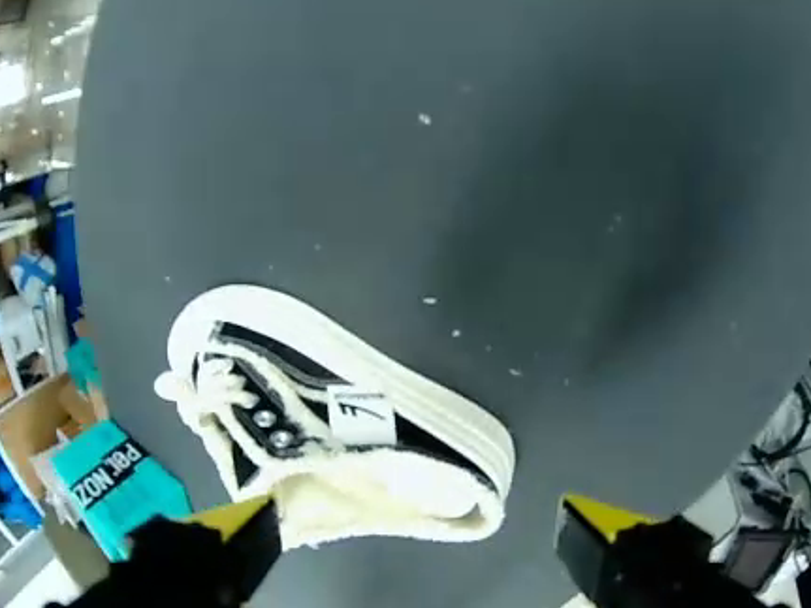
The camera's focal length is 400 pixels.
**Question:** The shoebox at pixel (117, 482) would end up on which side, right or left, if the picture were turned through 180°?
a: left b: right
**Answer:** b

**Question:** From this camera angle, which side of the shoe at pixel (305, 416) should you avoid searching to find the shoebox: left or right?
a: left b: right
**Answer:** b

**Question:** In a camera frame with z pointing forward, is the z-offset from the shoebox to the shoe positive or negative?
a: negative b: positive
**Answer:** a

